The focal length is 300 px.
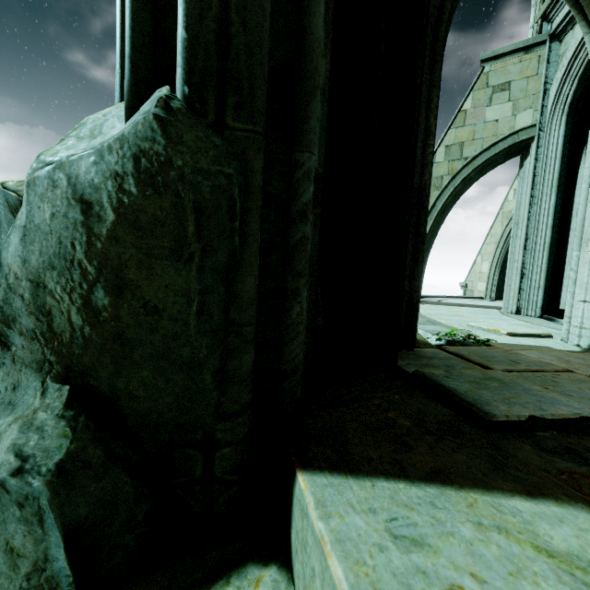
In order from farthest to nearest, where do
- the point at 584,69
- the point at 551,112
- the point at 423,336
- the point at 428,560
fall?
the point at 551,112 → the point at 584,69 → the point at 423,336 → the point at 428,560

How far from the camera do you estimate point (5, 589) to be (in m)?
0.84

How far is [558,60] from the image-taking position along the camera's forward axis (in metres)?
6.74

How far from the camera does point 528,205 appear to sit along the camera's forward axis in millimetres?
7102

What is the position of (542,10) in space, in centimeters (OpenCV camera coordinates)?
(566, -651, 675)

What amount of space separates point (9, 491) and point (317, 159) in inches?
65.5

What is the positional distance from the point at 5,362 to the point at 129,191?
0.76 metres

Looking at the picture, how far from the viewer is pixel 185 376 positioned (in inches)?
39.4

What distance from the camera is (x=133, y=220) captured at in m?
0.93

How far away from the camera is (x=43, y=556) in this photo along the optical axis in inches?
33.1

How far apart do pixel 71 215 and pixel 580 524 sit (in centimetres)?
171

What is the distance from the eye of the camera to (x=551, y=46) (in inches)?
268

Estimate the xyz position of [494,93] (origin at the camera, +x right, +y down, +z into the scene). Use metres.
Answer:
(5.05, -5.10, 7.47)

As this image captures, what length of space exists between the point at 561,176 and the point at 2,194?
9.42 meters

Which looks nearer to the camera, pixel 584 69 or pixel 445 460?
pixel 445 460

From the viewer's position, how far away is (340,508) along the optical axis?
789 millimetres

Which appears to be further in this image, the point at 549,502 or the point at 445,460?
the point at 445,460

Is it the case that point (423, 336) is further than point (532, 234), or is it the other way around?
point (532, 234)

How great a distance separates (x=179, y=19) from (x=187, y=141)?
0.42 meters

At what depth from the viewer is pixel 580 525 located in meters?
0.77

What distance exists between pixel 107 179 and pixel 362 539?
1228mm

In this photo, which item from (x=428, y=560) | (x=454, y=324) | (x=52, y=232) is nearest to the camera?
(x=428, y=560)

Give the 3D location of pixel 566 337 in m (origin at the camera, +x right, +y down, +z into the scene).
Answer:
(3.87, 0.61, 4.20)
